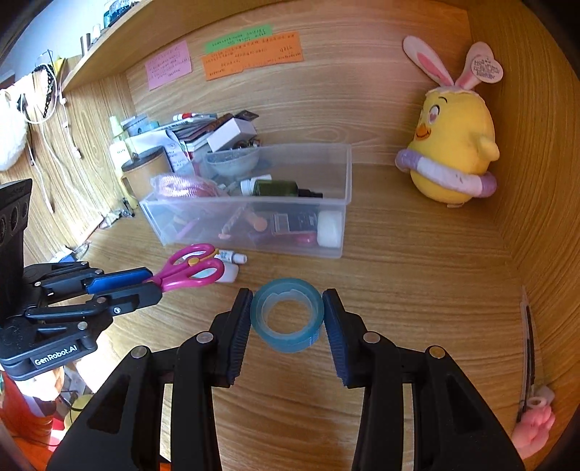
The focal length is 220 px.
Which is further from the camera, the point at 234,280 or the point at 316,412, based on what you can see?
the point at 234,280

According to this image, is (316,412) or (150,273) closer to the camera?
(316,412)

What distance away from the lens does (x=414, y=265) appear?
0.207m

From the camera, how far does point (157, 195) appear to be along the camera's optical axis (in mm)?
224

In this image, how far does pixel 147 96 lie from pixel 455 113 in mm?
645

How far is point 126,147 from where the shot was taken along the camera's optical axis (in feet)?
1.088

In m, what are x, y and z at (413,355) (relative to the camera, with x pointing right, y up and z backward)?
(0.048, -0.043, -0.067)

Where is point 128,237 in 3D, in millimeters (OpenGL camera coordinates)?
(-289, 6, -339)

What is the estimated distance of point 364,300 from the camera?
18.9 centimetres

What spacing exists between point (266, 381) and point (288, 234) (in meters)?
0.141

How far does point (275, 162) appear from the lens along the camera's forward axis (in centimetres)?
33.9

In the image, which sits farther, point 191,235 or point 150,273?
point 191,235

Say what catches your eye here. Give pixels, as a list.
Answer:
- clear plastic storage bin (336, 181)

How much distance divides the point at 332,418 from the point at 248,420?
0.060 m

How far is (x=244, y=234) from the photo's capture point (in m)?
0.244

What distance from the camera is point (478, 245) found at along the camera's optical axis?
204 mm

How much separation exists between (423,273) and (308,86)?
35.5cm

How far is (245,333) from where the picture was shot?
9.4 cm
